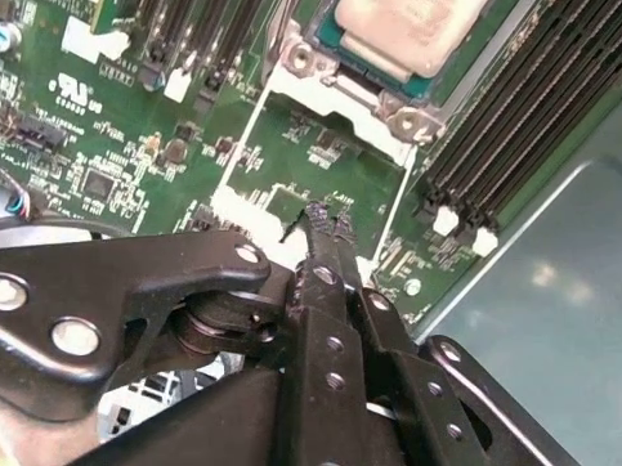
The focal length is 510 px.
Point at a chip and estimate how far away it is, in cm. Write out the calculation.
Location: (405, 16)
Edge pixels: (338, 23), (473, 23)
Size in pixels = 473 - 338 = 135 px
Actual size ≈ 4.5 cm
Depth = focal length * actual size / size in pixels = 510 * 4.5 / 135 = 17.0 cm
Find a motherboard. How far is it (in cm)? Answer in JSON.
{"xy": [267, 67], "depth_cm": 18.5}
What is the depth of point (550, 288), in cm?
18.9
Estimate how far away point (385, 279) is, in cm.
24.0
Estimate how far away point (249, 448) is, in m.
0.07
